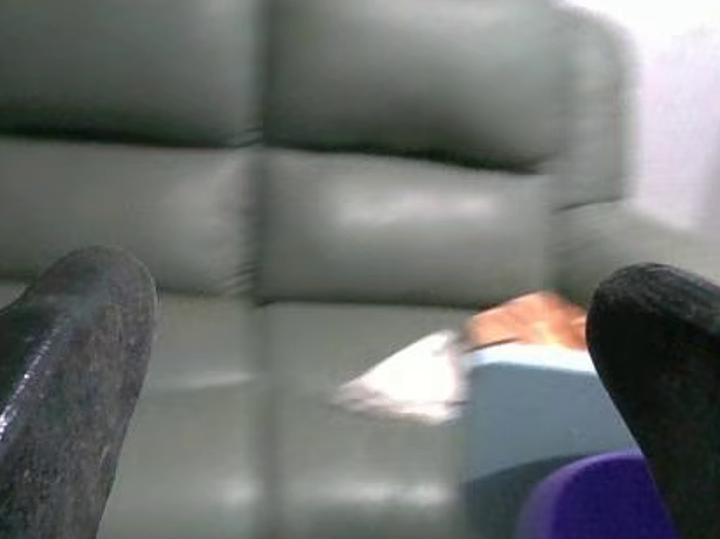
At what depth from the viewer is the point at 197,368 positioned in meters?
0.877

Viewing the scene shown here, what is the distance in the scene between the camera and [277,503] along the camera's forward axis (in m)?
0.714

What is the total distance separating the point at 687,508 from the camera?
0.082 metres

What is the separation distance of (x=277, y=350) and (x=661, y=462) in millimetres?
867

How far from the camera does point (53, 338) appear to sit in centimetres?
6.8

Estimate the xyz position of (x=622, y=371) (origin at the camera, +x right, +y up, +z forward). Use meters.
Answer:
(0.034, -0.013, 0.095)

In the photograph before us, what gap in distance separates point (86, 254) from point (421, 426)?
0.775 m

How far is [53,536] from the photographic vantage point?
6.8cm

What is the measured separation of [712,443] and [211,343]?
884mm

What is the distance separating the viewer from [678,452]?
0.083 metres

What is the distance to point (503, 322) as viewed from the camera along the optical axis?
39.71 inches

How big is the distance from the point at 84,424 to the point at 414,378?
854mm

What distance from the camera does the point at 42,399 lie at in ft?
0.208

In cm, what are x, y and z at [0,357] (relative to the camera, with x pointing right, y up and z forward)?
(-3.4, -0.8, 6.5)

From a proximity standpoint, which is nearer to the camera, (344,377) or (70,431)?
(70,431)

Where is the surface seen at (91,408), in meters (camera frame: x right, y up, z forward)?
(-0.029, -0.015, 0.075)

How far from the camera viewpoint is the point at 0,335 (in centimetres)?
6.9

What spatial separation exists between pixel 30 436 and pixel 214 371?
836mm
